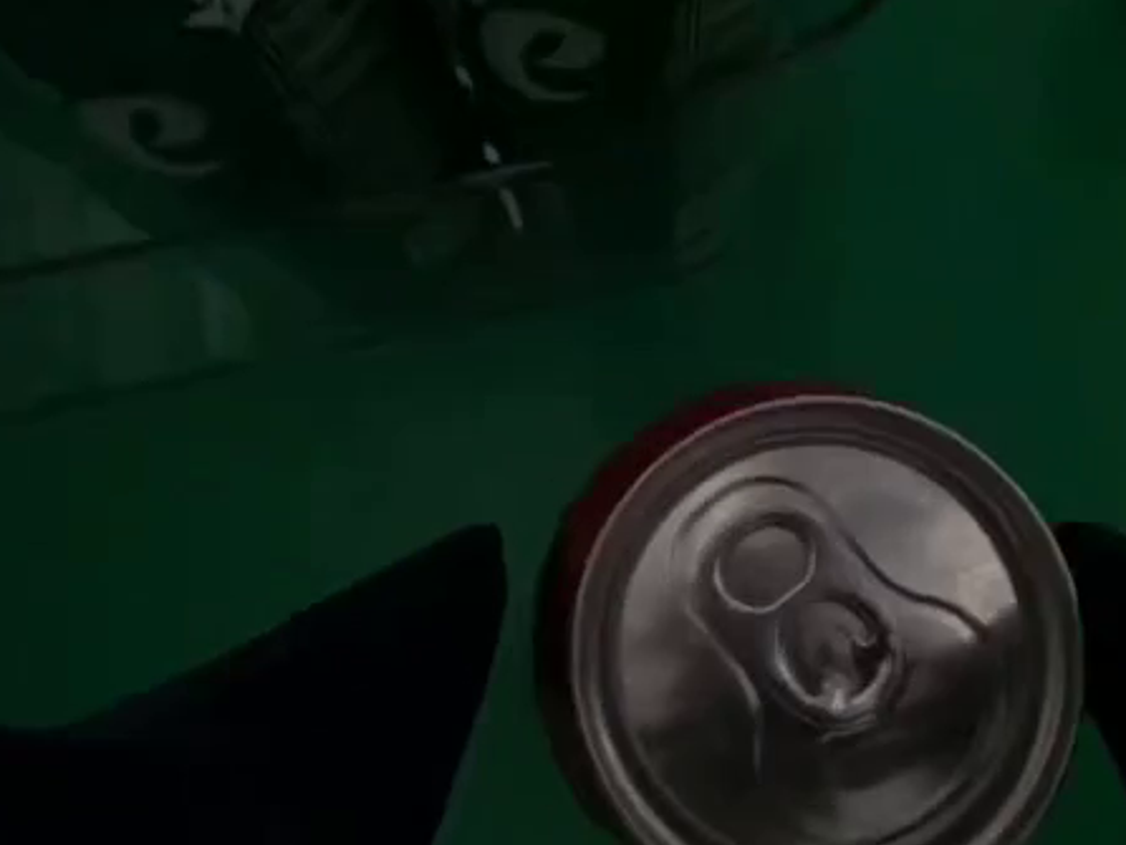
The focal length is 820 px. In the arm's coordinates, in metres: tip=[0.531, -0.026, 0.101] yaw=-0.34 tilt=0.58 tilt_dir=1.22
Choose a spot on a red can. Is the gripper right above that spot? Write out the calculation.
Red can: pixel (811, 662)
Going straight down, the gripper lands at: (758, 554)
Gap right in the image: about 0.003 m
Gap up in the image: about -0.012 m
Image right, in the arm's axes = (cos(yaw), sin(yaw)) = (cos(-0.34), sin(-0.34)) = (0.943, -0.333)
Image up, in the arm's axes = (-sin(yaw), cos(yaw)) = (0.333, 0.943)
Move = gap right * image right + gap up * image up = 0.003 * (0.943, -0.333) + (-0.012) * (0.333, 0.943) = (-0.001, -0.012) m
Goal = tip + move = (0.531, -0.026) + (-0.001, -0.012) = (0.530, -0.038) m
Distance to move = sqrt((-0.001)^2 + (-0.012)^2) = 0.012 m
Lined up (within 0.02 m)? 0.012 < 0.02, so yes
